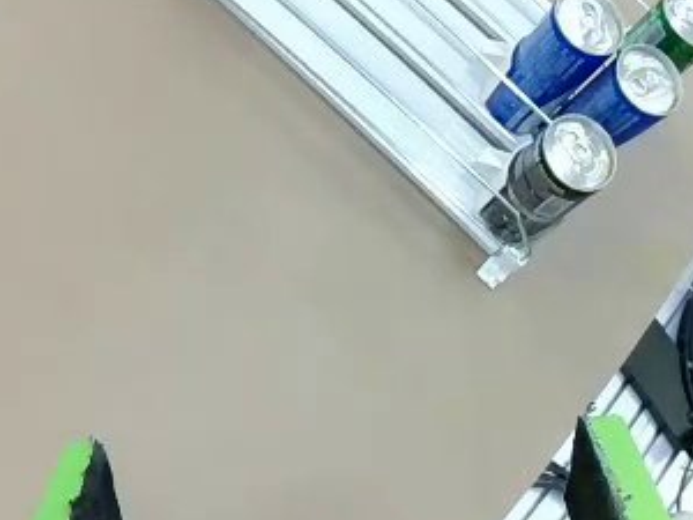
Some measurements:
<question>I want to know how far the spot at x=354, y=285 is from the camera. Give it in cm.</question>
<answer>59.0 cm</answer>
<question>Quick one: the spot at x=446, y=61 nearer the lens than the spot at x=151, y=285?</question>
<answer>No</answer>
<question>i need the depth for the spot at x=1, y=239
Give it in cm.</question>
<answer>54.0 cm</answer>
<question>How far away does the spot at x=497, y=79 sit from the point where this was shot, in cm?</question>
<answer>64.6 cm</answer>
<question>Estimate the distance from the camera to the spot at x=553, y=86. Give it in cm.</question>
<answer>56.2 cm</answer>
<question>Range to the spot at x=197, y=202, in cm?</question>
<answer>57.9 cm</answer>
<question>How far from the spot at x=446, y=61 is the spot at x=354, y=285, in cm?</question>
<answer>19.7 cm</answer>
